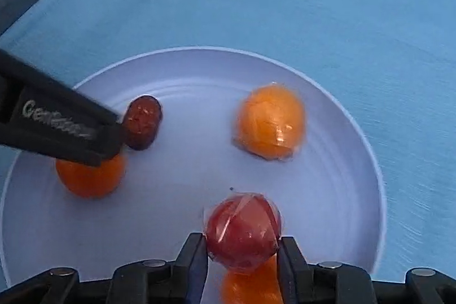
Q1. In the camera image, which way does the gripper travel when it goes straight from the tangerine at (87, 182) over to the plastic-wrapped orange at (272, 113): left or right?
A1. right

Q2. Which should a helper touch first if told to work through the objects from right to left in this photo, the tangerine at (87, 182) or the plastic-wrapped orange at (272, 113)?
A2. the plastic-wrapped orange

